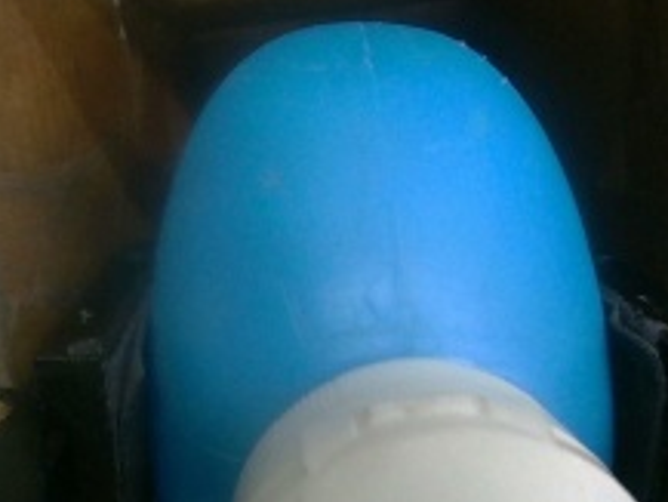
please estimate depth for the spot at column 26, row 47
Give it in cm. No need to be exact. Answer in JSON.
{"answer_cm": 9}
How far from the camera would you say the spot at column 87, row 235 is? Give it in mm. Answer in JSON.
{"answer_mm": 86}
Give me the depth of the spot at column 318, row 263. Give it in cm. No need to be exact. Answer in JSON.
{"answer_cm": 7}
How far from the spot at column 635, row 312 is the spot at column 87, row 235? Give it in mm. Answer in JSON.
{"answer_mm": 69}
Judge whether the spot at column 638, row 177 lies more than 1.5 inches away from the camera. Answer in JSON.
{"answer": true}
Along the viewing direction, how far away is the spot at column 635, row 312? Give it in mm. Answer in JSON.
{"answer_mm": 82}
